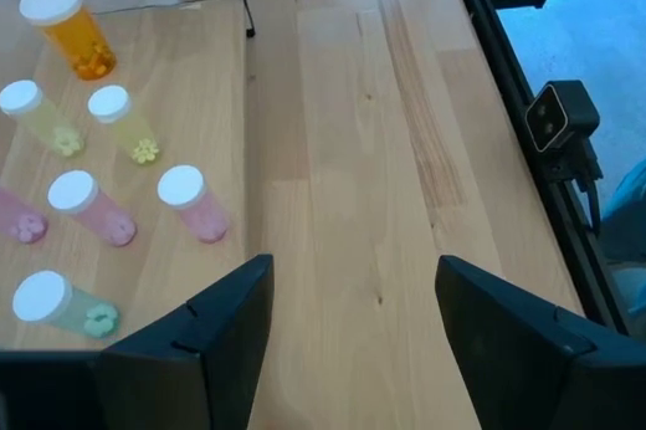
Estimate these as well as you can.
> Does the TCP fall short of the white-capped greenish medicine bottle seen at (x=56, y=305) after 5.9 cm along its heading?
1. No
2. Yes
2
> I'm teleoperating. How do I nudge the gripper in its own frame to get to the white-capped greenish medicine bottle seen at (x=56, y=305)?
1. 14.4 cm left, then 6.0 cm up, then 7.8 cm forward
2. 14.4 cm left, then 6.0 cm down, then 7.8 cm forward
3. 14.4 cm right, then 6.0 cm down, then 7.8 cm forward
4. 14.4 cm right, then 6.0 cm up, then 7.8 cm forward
2
